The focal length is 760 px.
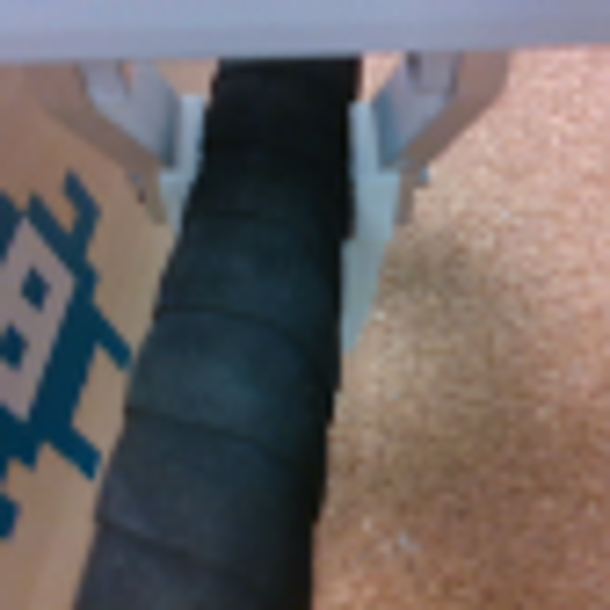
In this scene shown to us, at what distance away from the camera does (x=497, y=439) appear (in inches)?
9.99

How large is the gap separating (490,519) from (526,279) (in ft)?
0.306

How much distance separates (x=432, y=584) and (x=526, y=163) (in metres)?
0.176

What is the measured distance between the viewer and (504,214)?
0.307 metres

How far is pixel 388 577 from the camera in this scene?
23.6 cm

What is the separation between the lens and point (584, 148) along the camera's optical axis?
0.315 m

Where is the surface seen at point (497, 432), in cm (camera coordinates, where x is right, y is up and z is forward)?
(6.2, -4.2, 25.5)

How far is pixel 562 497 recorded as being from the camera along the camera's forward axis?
0.237 metres

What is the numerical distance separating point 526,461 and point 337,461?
6.2cm

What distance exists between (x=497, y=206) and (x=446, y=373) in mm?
79

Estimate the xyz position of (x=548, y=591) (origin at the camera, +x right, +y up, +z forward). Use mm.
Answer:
(68, -82, 222)

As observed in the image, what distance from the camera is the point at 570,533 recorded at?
9.06 inches

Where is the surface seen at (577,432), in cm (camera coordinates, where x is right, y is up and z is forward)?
(8.5, -4.1, 24.8)

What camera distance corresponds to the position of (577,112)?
32.7 cm

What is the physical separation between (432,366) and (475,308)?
2.9 centimetres

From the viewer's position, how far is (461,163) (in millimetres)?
328

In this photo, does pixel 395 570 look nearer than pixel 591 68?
Yes

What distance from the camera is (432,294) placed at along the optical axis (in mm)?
293

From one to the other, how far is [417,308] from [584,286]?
60 mm
